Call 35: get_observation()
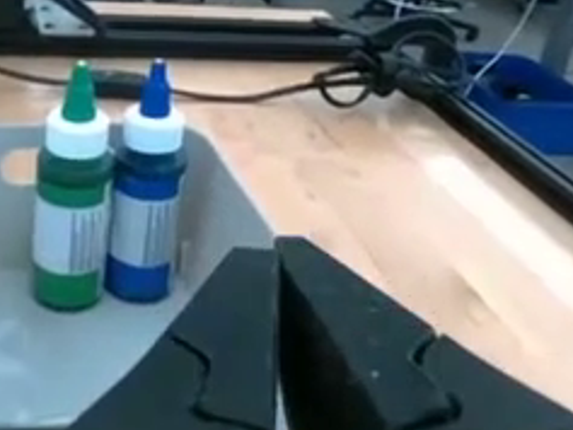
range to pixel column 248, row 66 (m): 0.713
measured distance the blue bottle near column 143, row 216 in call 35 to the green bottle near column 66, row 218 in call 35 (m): 0.036
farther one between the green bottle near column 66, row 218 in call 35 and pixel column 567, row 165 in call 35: pixel column 567, row 165 in call 35
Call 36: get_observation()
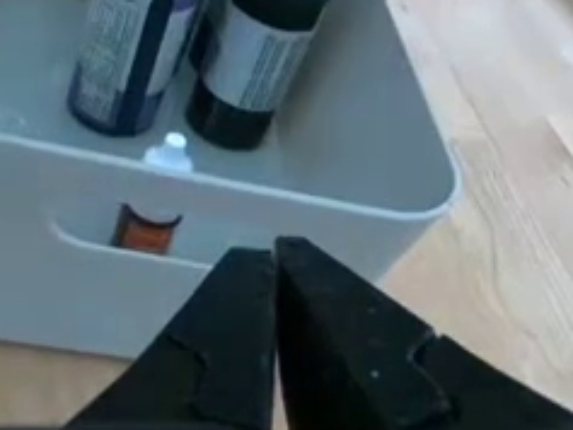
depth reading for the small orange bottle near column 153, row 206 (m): 0.178
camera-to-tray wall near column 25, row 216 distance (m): 0.175
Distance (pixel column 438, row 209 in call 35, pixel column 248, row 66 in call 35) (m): 0.261
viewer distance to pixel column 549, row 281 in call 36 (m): 0.328
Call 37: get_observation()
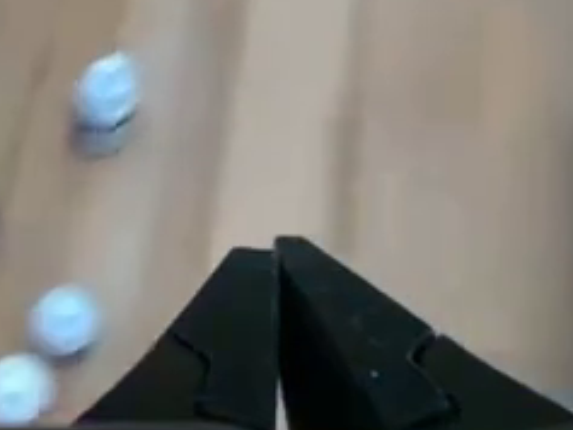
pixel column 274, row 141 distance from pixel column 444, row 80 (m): 0.075
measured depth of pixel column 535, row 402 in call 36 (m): 0.067
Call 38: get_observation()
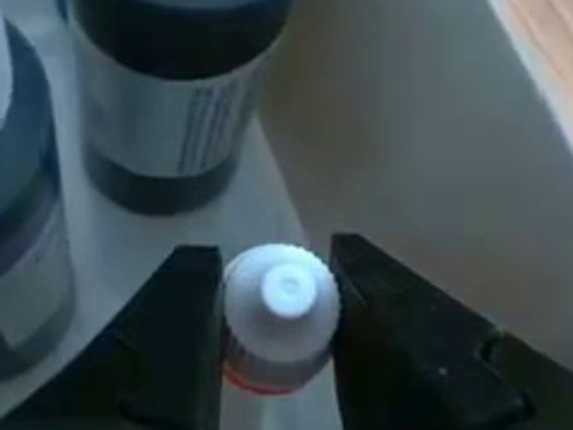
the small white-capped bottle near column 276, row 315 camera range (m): 0.095
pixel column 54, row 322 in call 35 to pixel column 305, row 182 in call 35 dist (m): 0.223
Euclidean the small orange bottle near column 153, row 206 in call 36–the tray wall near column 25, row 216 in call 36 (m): 0.030
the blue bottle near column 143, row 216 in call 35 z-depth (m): 0.356
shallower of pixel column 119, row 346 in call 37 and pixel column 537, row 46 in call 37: pixel column 119, row 346 in call 37
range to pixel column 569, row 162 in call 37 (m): 0.312
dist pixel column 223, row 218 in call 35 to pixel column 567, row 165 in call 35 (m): 2.562
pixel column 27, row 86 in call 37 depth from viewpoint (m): 0.265
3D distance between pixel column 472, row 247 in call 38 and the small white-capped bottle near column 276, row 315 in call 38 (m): 0.037
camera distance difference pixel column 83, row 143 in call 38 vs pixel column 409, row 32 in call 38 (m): 0.035
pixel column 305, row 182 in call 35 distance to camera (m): 0.536
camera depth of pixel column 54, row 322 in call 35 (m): 0.363
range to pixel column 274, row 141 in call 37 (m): 0.283
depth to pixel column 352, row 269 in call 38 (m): 0.096
